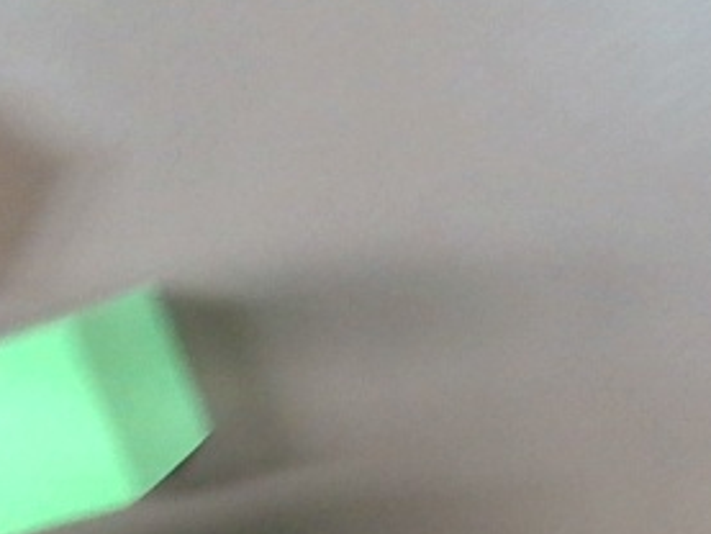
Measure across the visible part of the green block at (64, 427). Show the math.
Physical span: about 6.1 cm
Edges: (29, 327), (94, 513)
Apparent span = sqrt((94 - 29)^2 + (513 - 327)^2) = 197 px
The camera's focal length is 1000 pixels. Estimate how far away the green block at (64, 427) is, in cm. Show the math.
Distance = focal length * physical span / apparent span = 1000 * 6.1 / 197 = 31.0 cm
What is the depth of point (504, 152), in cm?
33.9
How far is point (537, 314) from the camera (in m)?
0.35
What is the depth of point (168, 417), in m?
0.34
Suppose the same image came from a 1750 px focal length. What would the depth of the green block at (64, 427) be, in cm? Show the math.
Distance = focal length * physical span / apparent span = 1750 * 6.1 / 197 = 54.2 cm
